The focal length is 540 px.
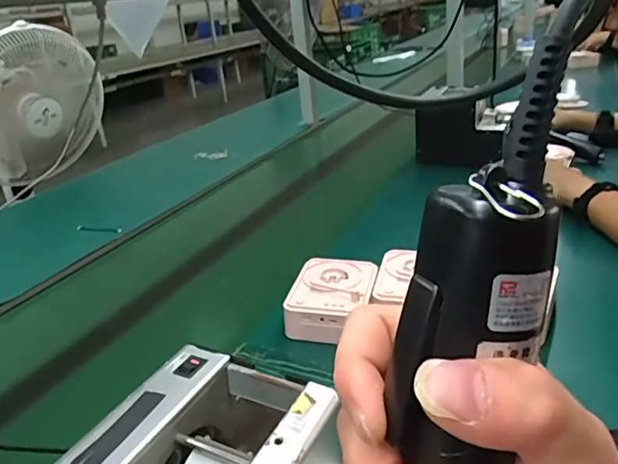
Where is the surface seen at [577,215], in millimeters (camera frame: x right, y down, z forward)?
(410, -24, 832)

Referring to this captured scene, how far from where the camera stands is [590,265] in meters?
0.74

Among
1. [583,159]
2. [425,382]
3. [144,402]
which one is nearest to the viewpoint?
[425,382]

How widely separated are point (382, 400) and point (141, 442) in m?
0.20

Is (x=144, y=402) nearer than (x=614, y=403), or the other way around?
(x=144, y=402)

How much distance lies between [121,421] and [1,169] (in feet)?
4.12

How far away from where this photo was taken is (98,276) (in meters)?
0.90

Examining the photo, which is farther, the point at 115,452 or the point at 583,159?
the point at 583,159

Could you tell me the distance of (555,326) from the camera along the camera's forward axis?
0.65 meters

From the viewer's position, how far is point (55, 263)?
111.0 cm

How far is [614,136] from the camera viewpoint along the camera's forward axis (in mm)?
1203

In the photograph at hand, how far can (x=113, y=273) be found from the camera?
92.0 cm

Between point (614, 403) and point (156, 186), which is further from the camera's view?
point (156, 186)

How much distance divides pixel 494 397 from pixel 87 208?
4.204 feet

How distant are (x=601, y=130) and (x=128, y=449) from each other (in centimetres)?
123.4

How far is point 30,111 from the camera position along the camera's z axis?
4.178 ft

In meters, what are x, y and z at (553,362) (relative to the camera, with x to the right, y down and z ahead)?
(0.280, 0.150, 0.623)

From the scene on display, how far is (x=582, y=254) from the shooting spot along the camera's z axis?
0.76m

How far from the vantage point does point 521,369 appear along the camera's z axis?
14.2cm

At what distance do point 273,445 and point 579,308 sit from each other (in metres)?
0.50

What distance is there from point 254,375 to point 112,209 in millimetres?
1016

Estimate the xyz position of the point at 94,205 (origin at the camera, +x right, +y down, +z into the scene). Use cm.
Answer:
(-50.7, -6.2, 128.9)

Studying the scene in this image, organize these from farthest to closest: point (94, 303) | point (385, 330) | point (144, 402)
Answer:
point (94, 303) → point (144, 402) → point (385, 330)
